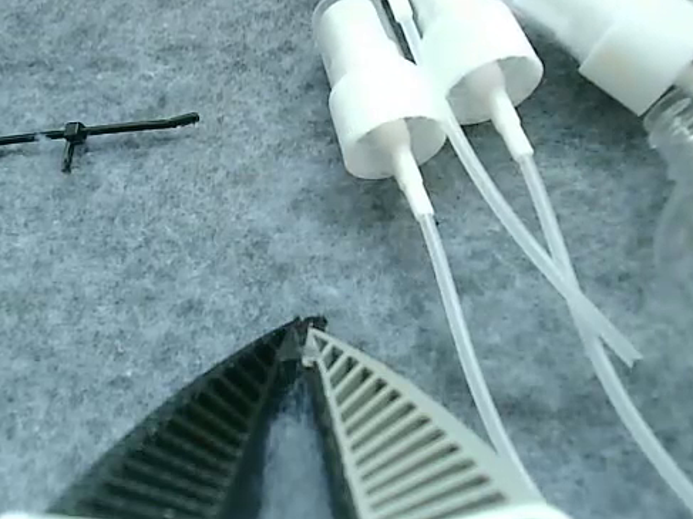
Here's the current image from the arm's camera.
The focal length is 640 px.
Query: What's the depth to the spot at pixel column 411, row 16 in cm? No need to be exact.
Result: The z-distance from the camera to the spot at pixel column 411, row 16 is 15 centimetres.
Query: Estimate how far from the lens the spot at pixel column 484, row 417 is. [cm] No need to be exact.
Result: Relative to the camera, the spot at pixel column 484, row 417 sits at a depth of 13 centimetres.
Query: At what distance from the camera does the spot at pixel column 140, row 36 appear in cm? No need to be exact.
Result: The camera is separated from the spot at pixel column 140, row 36 by 18 centimetres.
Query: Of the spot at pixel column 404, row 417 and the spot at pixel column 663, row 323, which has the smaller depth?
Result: Between the spot at pixel column 404, row 417 and the spot at pixel column 663, row 323, the one more in the foreground is the spot at pixel column 404, row 417.
